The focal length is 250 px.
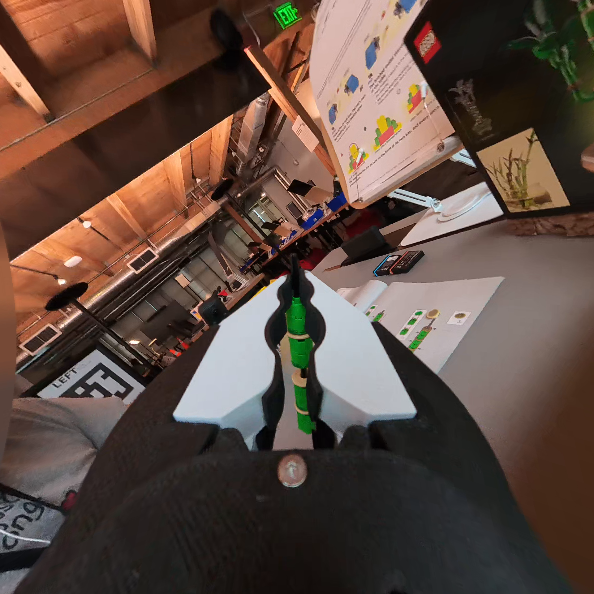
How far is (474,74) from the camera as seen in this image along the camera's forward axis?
22.8 cm

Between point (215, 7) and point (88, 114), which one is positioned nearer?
point (88, 114)

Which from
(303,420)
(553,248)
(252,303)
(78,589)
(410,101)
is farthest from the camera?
(410,101)

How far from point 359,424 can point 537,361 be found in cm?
21.0

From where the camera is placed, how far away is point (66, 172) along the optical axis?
2521 mm

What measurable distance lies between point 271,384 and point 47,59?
12.634 ft

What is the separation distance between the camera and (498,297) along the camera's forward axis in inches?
10.34

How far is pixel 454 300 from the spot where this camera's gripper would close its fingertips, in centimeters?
24.7

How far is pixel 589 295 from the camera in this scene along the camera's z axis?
200mm

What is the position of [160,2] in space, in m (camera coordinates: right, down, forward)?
(-1.414, -3.052, 2.586)

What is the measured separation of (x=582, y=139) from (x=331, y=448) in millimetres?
309

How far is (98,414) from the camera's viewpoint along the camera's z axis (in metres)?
0.45

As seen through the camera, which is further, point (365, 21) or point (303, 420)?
point (365, 21)

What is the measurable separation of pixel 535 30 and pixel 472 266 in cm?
22.4

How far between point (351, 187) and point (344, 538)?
0.59 metres

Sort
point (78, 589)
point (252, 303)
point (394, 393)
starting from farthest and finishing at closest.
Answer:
point (252, 303), point (394, 393), point (78, 589)

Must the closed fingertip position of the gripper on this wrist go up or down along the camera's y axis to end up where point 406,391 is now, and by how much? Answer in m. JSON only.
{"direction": "down", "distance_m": 0.040}

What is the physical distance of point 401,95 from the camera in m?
0.38

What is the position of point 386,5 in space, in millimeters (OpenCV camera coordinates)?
(123, -401, 343)

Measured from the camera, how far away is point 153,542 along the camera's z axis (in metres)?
0.04

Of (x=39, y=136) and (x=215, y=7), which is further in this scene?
(x=215, y=7)

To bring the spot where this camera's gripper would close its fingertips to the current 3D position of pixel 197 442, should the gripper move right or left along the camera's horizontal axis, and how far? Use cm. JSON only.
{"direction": "left", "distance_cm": 2.2}

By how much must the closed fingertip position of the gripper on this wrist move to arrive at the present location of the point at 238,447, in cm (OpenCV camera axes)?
(-1.2, 4.8, -9.6)

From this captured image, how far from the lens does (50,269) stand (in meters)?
4.97

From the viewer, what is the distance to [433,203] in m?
0.55

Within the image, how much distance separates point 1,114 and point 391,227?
3720mm

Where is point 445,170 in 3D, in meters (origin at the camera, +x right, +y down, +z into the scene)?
(2.171, -1.862, 3.655)
